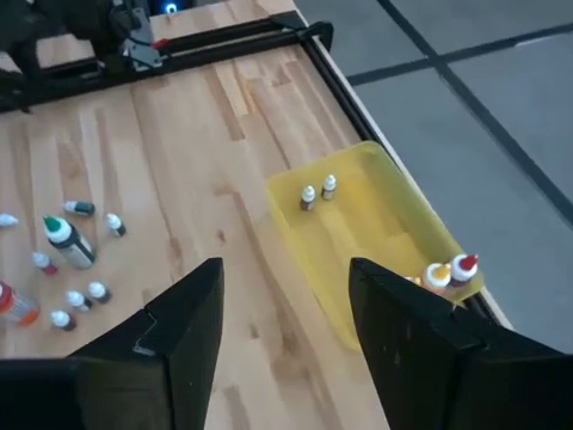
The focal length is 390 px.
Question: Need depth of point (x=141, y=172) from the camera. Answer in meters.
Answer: Point (x=141, y=172) sits about 0.613 meters away.

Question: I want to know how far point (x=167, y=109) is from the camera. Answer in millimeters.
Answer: It's about 685 millimeters away.

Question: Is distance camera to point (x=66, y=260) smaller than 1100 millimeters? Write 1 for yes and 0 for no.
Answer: 1

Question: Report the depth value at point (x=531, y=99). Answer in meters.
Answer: That's 1.997 meters.

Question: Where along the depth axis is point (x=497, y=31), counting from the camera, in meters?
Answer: Estimated at 2.269 meters.

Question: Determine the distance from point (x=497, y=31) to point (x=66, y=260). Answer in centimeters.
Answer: It's about 255.0 centimeters.

